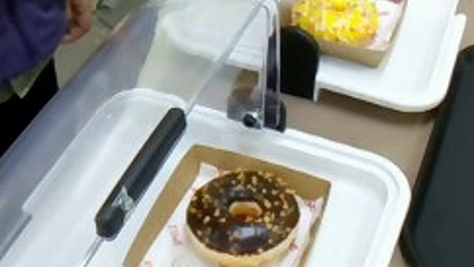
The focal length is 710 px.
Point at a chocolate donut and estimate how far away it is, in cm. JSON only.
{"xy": [243, 214], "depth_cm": 58.3}
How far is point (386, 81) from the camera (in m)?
0.709
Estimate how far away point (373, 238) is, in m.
0.583
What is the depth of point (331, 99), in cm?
70.5
